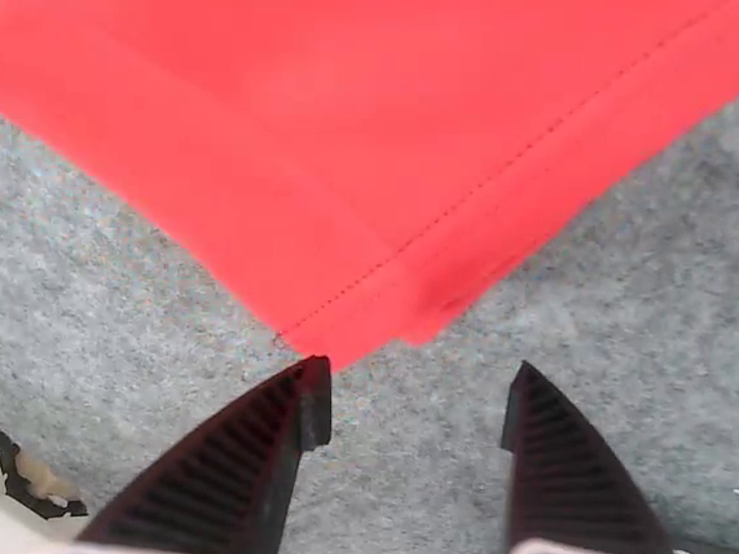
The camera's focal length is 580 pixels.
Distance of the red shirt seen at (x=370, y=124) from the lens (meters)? It's 0.137 meters away.
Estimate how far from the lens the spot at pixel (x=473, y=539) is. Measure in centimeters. Estimated at 21.7 centimeters.
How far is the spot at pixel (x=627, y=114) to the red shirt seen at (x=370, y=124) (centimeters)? approx 5.6 centimeters
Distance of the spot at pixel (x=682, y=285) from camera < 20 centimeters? Yes.
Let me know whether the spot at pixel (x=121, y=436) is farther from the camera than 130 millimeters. Yes.
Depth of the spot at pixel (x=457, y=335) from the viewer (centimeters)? Depth: 16.9 centimeters.
